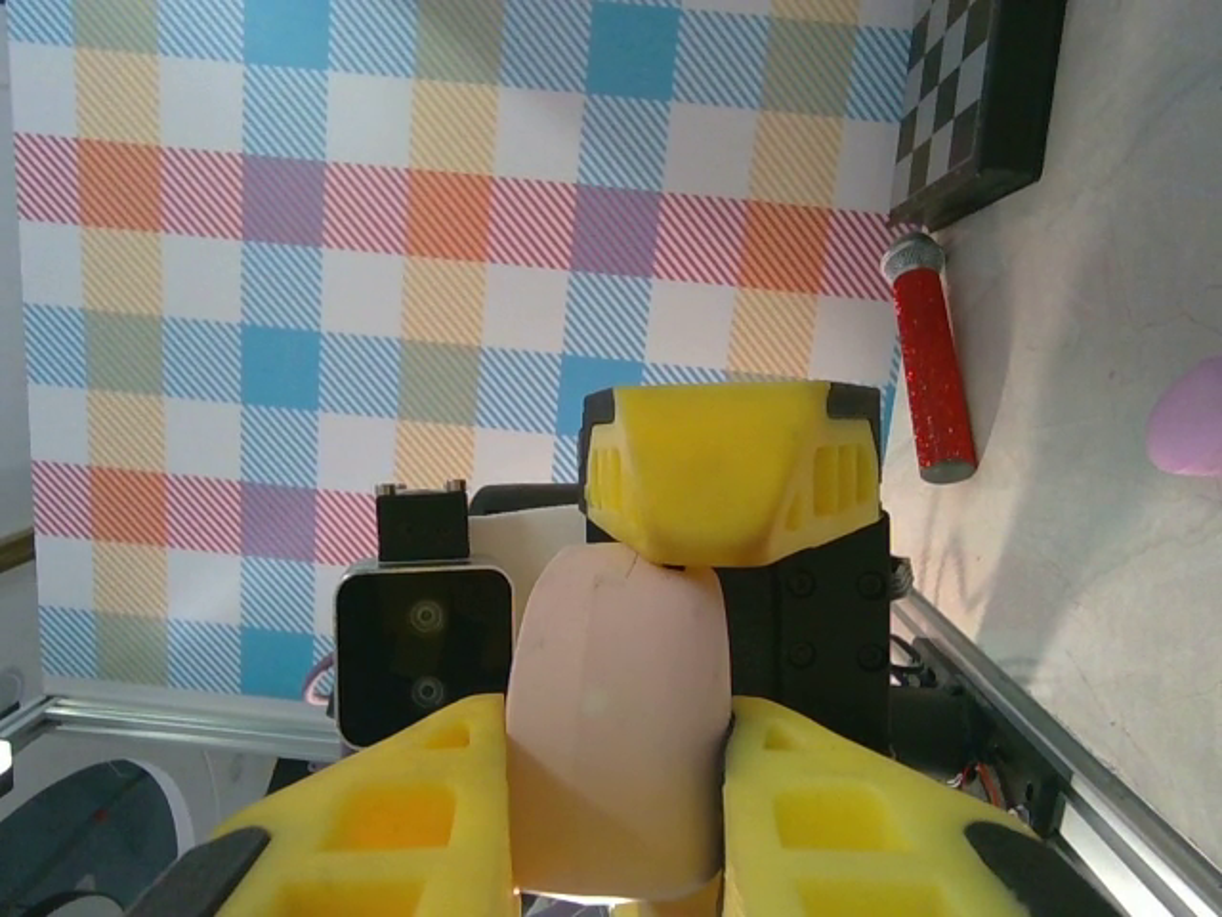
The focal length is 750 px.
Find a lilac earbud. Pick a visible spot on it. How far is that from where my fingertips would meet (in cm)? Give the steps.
Where the fingertips would meet: at (614, 744), depth ≈ 9.3 cm
Lilac earbud: at (1186, 419), depth ≈ 32.3 cm
Ahead = object depth − fingertip depth = 32.3 − 9.3 = 23.0 cm
Right of the fingertips ≈ 25.3 cm
Down from the fingertips ≈ -5.3 cm
Straight-line distance = √(ahead² + right² + down²) = √(23.0² + 25.3² + (-5.3)²) = 34.6 cm
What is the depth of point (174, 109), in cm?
76.8
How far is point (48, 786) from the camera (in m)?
2.879
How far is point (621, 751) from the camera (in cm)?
8.4
